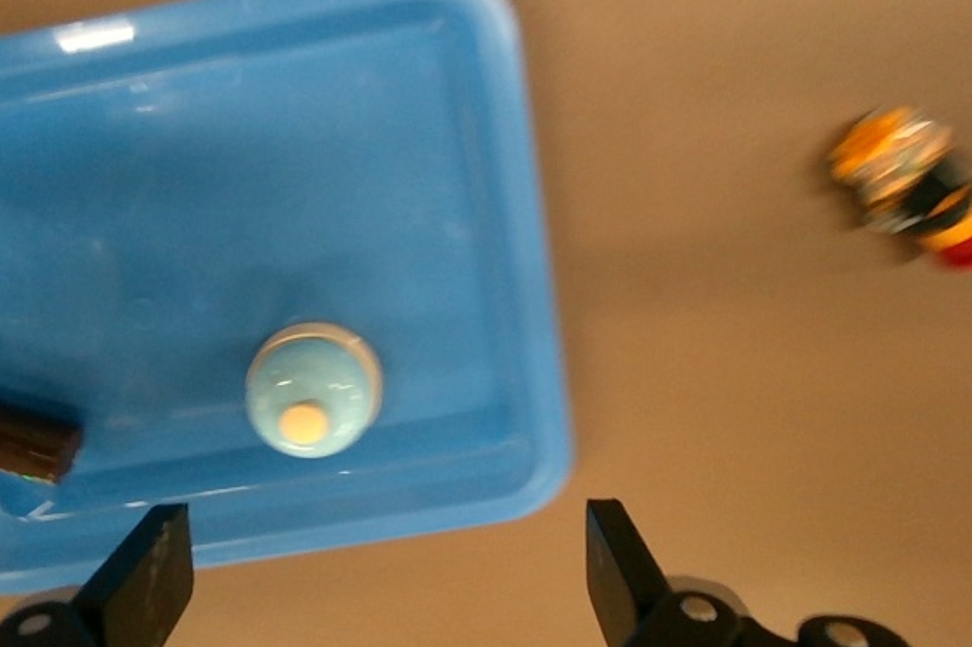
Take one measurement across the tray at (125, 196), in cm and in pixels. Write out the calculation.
Actual size ≈ 26.3 cm
Opposite edges: (161, 6), (241, 559)
Size in pixels = √((241 − 161)² + (559 − 6)²) = 559 px
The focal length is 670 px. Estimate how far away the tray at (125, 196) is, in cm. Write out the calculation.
Distance = focal length × actual size / size in pixels = 670 × 26.3 / 559 = 31.5 cm
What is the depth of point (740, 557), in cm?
38.7
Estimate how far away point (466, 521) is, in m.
0.336
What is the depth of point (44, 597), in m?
0.363
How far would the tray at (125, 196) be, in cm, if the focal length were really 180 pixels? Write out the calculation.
Distance = focal length × actual size / size in pixels = 180 × 26.3 / 559 = 8.5 cm
